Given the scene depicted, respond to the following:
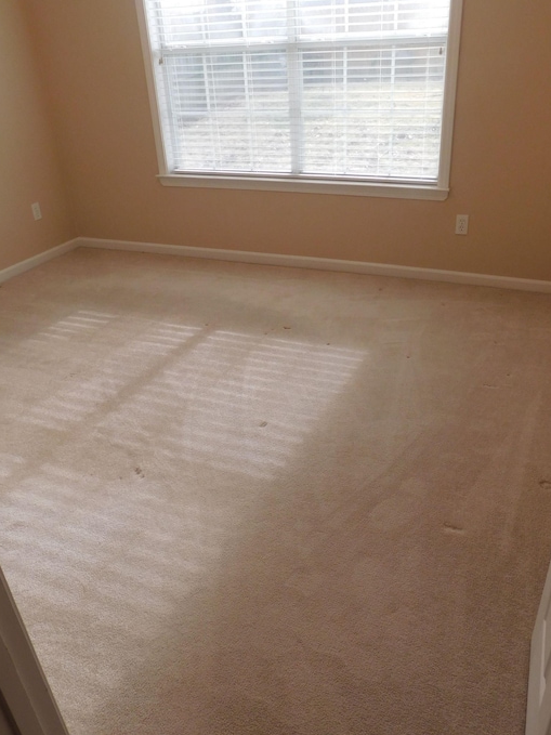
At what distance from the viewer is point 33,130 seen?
4.11 metres

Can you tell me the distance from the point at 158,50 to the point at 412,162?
5.60 feet

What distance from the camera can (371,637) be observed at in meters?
1.51

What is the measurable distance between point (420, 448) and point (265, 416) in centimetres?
63

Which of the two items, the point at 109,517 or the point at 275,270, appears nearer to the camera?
the point at 109,517

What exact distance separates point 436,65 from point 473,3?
0.31 m

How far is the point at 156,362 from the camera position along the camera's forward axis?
2.91 metres

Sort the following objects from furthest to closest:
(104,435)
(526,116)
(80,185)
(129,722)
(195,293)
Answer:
(80,185), (195,293), (526,116), (104,435), (129,722)

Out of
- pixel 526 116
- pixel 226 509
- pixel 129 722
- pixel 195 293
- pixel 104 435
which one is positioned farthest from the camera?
pixel 195 293

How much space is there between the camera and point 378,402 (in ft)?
8.17

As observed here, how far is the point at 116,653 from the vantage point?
1.52 metres

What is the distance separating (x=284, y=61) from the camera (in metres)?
3.44

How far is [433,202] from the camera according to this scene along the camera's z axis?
3402mm

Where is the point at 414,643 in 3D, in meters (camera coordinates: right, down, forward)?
(0.35, 0.69, 1.48)

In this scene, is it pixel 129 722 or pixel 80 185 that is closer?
pixel 129 722

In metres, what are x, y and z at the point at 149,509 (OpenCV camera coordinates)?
(-0.42, 0.47, 2.00)

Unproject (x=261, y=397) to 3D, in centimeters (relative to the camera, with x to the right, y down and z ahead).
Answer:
(-6, 13, 256)

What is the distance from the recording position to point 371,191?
3504 mm

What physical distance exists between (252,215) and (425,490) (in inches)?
97.3

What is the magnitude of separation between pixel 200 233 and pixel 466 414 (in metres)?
2.45

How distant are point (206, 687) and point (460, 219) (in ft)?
9.19

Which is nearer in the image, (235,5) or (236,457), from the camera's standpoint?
(236,457)

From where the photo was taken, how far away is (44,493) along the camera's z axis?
2.11m
